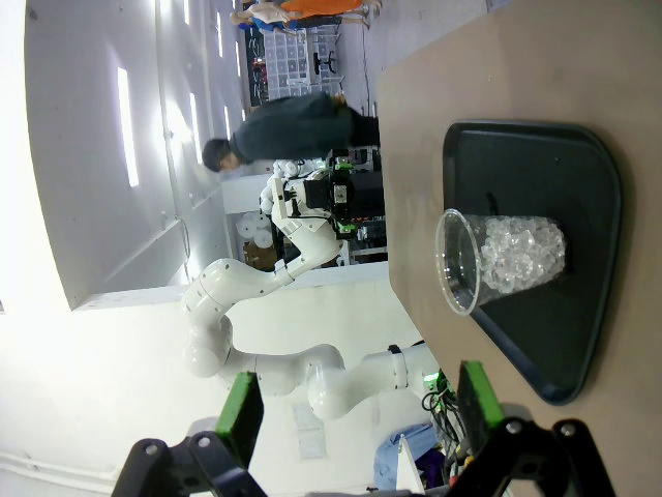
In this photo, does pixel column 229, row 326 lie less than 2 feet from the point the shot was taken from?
No

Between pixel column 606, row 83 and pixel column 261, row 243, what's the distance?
22.0 feet

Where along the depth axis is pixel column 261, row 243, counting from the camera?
22.1 feet

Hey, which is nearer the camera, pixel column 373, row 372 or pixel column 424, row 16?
Pixel column 373, row 372

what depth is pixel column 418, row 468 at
6.9 feet

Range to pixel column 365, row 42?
13.7 feet

